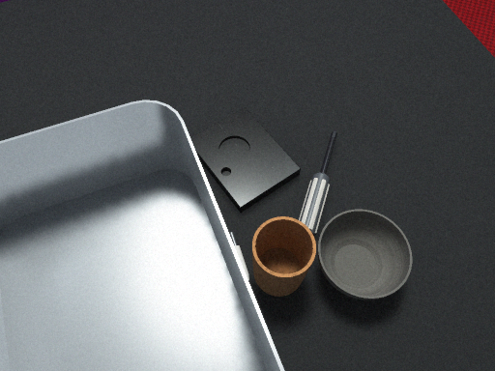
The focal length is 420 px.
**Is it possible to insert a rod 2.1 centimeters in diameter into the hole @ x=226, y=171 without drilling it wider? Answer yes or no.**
no

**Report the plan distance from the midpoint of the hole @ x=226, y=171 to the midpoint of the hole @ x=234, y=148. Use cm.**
~3.3 centimeters

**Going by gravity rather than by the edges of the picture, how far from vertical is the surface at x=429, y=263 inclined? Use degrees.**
~90 degrees

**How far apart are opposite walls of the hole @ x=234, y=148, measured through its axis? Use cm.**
~3.8 centimeters

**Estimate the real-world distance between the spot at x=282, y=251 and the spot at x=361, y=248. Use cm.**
~8.5 centimeters

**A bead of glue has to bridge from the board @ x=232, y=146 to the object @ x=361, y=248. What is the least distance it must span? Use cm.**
~8.0 centimeters

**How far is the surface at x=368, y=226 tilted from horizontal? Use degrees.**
~62 degrees

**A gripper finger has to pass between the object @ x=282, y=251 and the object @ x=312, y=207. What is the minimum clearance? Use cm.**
~1.8 centimeters

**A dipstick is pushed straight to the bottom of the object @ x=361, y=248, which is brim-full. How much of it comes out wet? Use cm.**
~4.0 centimeters

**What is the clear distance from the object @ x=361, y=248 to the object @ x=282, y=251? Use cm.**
~0.8 centimeters

